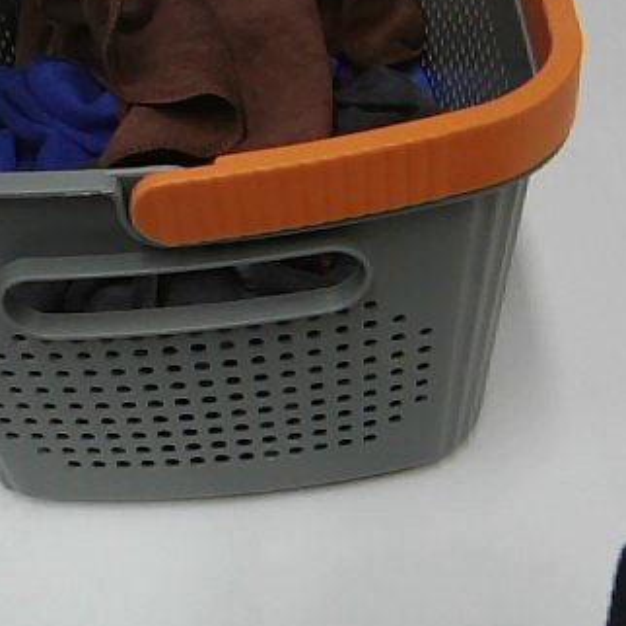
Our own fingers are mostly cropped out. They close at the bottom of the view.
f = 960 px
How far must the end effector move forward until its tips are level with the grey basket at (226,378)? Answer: That'd be 226 mm.
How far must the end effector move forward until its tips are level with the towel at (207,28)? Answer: That'd be 376 mm.
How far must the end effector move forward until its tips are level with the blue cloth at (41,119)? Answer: That'd be 389 mm.
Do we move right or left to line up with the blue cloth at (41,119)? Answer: Left, I think.
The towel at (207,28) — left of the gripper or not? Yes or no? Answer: yes
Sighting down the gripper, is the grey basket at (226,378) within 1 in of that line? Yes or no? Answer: no
